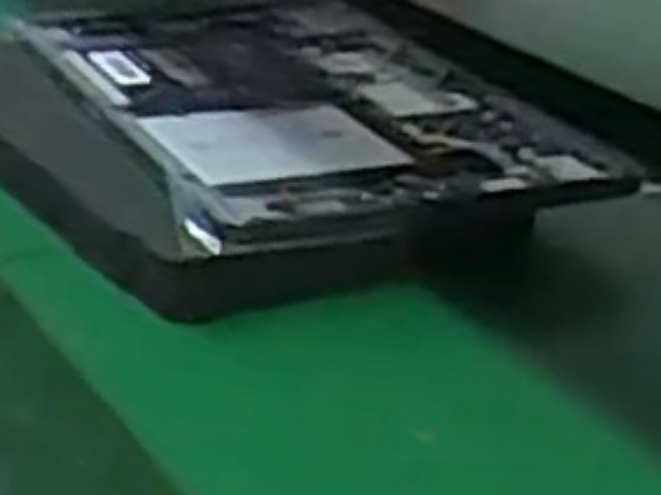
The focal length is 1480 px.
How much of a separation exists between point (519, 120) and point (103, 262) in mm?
194

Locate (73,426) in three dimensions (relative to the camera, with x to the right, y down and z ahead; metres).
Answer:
(-0.068, 0.047, 0.383)

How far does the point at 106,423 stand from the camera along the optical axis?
0.392m

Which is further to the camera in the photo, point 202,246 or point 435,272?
point 435,272

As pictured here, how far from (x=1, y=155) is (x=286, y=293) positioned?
13.9 cm

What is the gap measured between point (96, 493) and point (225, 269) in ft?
0.455

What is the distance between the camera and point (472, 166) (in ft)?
1.852

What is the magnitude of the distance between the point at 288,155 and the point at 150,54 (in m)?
0.113

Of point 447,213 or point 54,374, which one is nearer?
point 54,374

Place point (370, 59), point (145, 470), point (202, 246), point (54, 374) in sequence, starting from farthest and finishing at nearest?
1. point (370, 59)
2. point (202, 246)
3. point (54, 374)
4. point (145, 470)

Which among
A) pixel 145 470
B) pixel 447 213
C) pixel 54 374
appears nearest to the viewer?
pixel 145 470

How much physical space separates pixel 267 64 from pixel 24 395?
0.960ft

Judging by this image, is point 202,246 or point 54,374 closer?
point 54,374

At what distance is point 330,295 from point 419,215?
1.84 inches

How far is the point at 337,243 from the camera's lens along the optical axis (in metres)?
0.503

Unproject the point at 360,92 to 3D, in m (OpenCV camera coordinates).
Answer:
(0.012, -0.066, 0.638)

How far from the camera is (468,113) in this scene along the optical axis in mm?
617

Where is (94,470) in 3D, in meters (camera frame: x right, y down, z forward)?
(-0.059, 0.056, 0.365)

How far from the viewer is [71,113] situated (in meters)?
0.588

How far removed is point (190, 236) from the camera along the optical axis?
46.6cm

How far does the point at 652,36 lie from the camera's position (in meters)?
1.165

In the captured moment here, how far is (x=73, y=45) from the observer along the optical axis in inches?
26.18

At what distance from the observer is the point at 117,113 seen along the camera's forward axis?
1.910 ft
